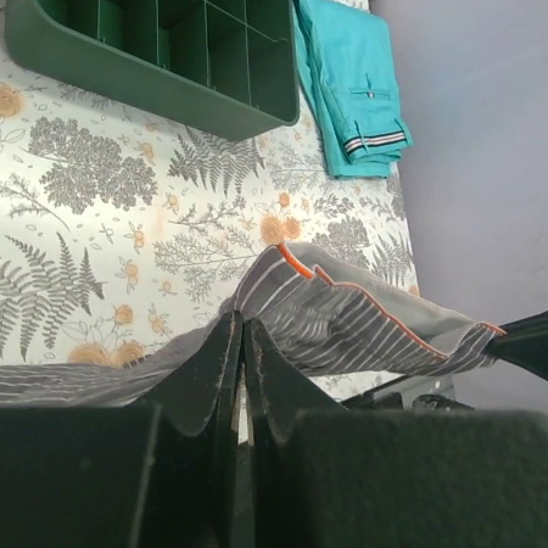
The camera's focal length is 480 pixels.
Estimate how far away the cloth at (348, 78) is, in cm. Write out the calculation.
Physical size ≈ 28.7 cm
Edges: (332, 1), (370, 176)
Apparent size = √((370 − 332)² + (176 − 1)²) = 179 px
Distance from the camera = focal length × physical size / apparent size = 480 × 28.7 / 179 = 77.0 cm
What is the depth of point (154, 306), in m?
0.474
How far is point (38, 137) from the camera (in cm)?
41.9
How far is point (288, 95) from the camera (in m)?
0.556
